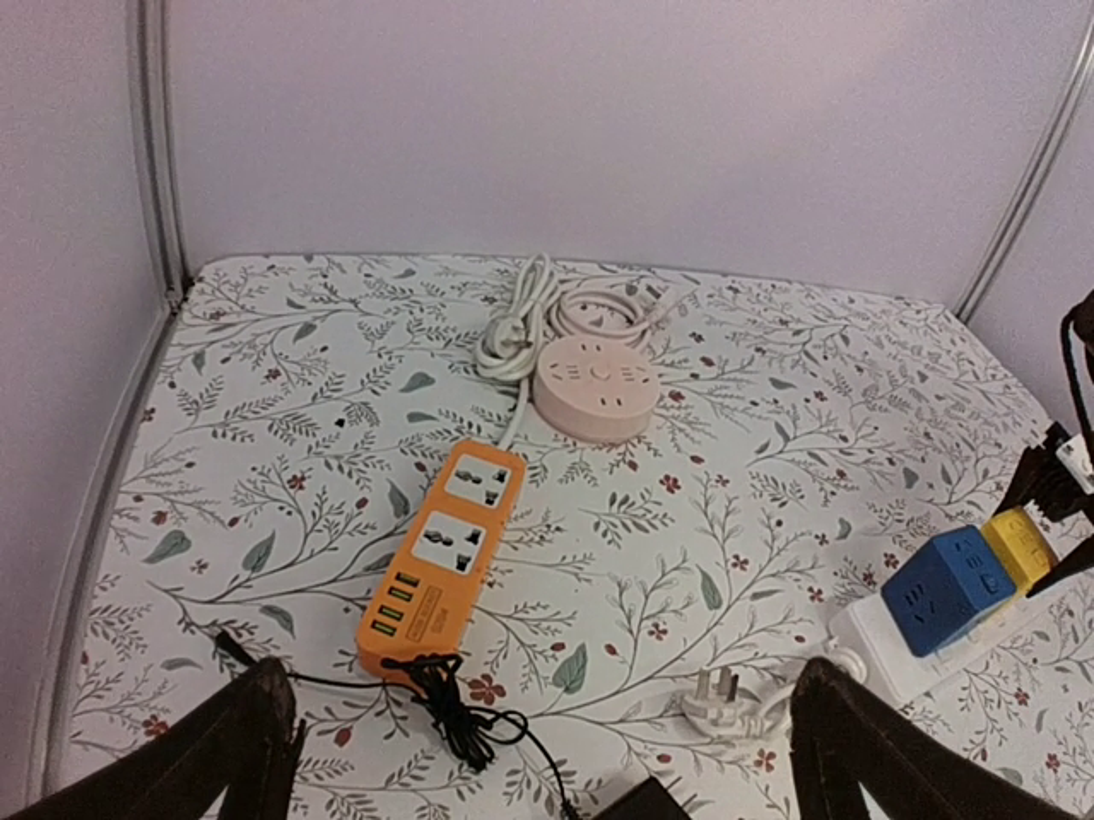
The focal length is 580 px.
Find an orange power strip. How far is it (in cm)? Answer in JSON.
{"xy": [419, 610], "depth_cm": 28.0}
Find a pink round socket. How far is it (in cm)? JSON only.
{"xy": [594, 388], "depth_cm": 44.2}
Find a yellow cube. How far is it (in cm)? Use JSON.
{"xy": [1016, 538], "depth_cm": 31.3}
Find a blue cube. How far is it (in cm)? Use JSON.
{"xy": [954, 579], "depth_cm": 27.9}
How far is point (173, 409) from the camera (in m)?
0.38
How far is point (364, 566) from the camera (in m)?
0.33
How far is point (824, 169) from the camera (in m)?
0.63
